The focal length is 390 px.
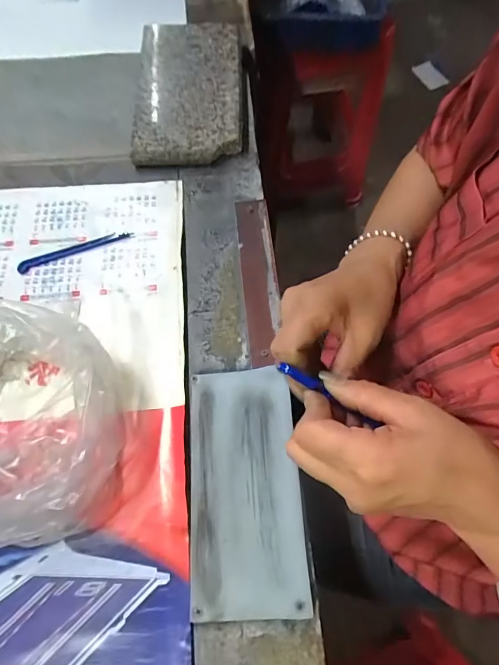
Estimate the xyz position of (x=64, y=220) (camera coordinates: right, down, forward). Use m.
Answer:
(-0.218, -0.132, 0.464)

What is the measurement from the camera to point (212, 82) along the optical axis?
525mm

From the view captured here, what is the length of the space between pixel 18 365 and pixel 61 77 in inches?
16.87

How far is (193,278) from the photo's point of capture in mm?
427

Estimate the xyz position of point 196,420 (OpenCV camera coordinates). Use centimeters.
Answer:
(-4.9, 8.1, 36.5)

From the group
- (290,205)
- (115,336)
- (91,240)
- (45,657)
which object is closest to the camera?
(45,657)

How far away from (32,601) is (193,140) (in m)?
0.49

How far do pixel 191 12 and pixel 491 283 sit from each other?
78.8cm

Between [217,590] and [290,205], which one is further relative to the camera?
[290,205]

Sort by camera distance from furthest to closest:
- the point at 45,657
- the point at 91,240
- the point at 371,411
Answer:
1. the point at 91,240
2. the point at 45,657
3. the point at 371,411

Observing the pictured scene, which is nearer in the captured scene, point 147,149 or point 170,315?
point 170,315

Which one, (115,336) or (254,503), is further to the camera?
(115,336)

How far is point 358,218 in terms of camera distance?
4.524 feet

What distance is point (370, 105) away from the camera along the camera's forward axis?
3.141 ft

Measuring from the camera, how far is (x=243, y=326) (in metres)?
0.41

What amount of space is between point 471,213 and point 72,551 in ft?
1.29

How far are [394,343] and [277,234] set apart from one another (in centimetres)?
109.7

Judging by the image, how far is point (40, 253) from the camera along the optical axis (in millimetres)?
449

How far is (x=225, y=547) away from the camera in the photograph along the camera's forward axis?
31.6 centimetres

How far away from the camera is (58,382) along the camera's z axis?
38.3 centimetres

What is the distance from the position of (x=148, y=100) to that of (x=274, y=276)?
30.5 cm

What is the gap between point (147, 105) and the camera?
1.680 ft

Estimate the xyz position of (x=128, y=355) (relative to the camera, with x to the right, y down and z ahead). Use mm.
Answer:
(-121, 23, 396)
